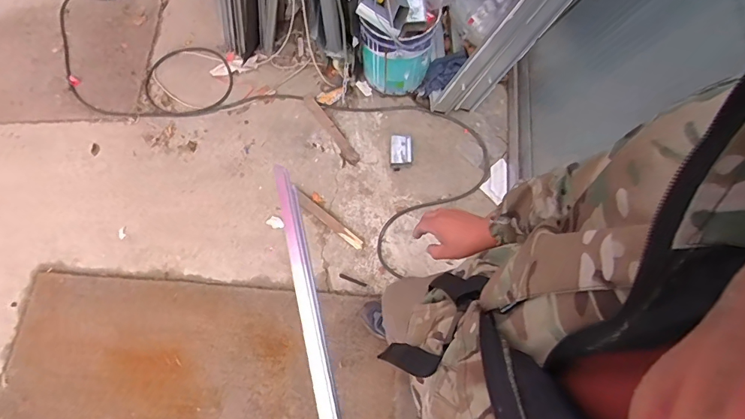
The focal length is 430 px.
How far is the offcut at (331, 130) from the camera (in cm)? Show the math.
Endpoints: (306, 95), (356, 163)
Actual size: about 35.1 cm
Size in pixels = sqrt((356 - 306)^2 + (163 - 95)^2) = 84 px
Distance = focal length * actual size / size in pixels = 430 * 35.1 / 84 = 179.7 cm
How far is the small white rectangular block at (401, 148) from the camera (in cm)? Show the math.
Endpoints: (400, 134), (400, 165)
Actual size: about 12.2 cm
Size in pixels = 165 - 134 = 31 px
Distance = focal length * actual size / size in pixels = 430 * 12.2 / 31 = 169.2 cm
